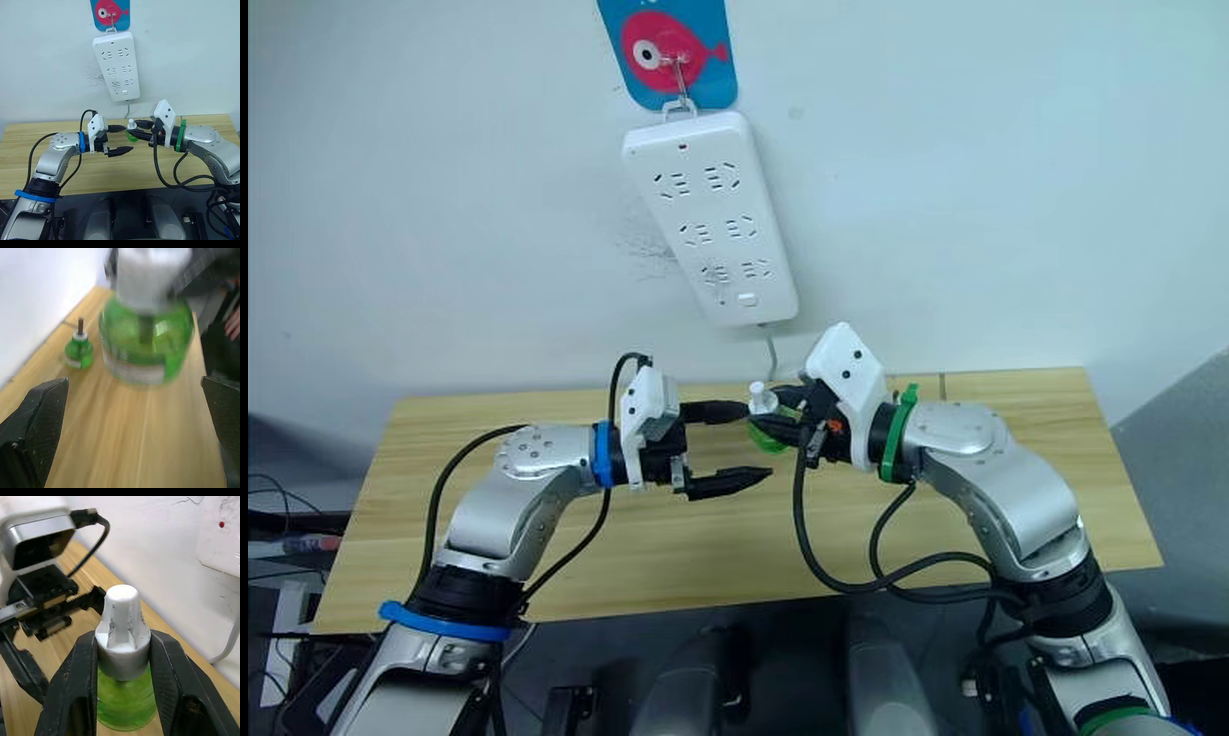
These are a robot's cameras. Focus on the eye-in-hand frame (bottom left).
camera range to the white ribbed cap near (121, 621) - 82 mm
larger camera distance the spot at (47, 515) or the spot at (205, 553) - the spot at (205, 553)
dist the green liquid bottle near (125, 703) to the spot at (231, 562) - 125 mm
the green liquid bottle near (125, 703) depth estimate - 100 mm
